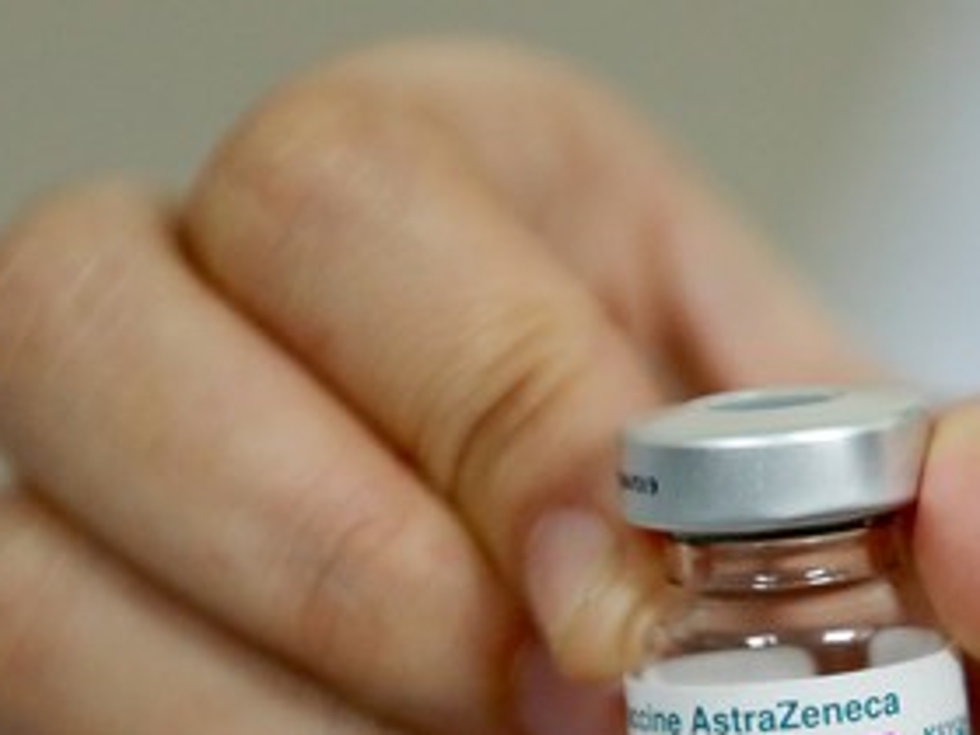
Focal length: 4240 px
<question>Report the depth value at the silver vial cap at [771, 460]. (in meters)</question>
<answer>0.278m</answer>
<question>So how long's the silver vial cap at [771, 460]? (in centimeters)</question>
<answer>2.0cm</answer>
